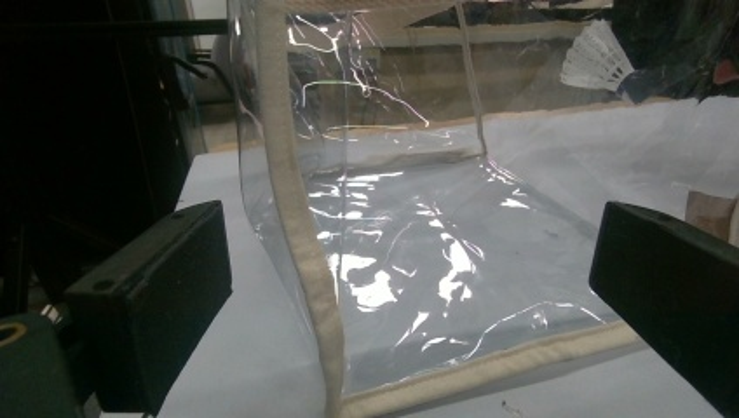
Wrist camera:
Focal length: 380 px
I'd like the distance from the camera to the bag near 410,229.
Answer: Roughly 0.27 meters.
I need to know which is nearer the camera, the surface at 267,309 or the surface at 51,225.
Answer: The surface at 267,309.
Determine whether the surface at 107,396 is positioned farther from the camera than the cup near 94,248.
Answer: Not visible.
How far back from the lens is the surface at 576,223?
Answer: Roughly 0.28 meters.
